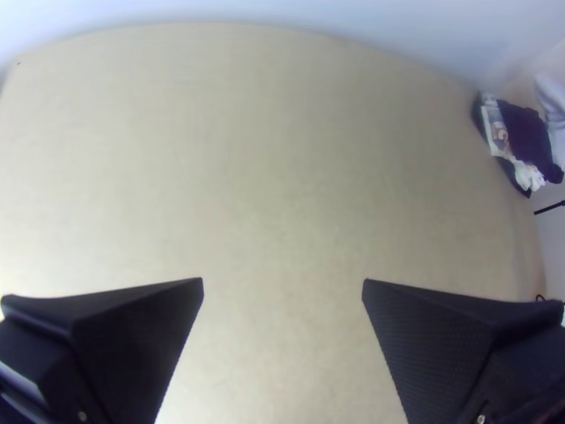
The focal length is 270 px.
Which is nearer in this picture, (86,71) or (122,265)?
(122,265)

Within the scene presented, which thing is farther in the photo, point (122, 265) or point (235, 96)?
point (235, 96)

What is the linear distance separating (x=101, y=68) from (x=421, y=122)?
1.712ft

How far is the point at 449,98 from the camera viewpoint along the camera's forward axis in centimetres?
51.2

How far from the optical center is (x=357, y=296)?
0.287 meters

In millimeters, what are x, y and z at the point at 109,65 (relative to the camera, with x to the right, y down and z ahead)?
(-234, -201, 273)

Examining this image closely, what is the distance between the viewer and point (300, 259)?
0.280 meters

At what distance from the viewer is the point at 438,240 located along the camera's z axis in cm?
35.5

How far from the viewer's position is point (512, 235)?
457 millimetres

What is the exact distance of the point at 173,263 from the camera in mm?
239

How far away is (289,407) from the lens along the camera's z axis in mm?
227

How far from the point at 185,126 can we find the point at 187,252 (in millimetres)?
143

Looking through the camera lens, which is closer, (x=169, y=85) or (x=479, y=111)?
(x=169, y=85)

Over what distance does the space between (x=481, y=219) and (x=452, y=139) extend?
16.9 cm

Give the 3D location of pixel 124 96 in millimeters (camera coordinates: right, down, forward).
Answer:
(-193, -142, 269)

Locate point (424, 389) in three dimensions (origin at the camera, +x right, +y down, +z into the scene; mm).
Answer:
(43, 53, 60)

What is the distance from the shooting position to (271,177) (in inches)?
11.70

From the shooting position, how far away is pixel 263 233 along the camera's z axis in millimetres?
275

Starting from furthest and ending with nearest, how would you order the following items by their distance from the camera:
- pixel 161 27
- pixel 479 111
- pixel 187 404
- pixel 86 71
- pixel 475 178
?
pixel 479 111 → pixel 475 178 → pixel 161 27 → pixel 86 71 → pixel 187 404

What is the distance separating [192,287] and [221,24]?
423 mm

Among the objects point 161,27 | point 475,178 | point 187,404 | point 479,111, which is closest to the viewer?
point 187,404

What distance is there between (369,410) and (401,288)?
0.278 m

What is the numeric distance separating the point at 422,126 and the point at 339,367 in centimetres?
41.2
